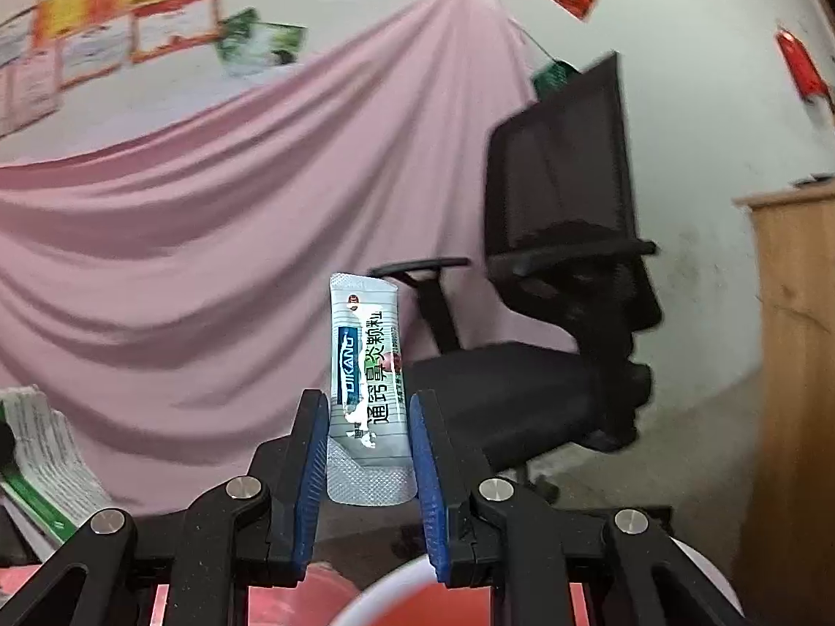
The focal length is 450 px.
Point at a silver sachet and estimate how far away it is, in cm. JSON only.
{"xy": [371, 376], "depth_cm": 13.0}
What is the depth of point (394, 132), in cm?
107.7
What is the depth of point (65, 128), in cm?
104.2
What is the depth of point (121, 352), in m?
0.992
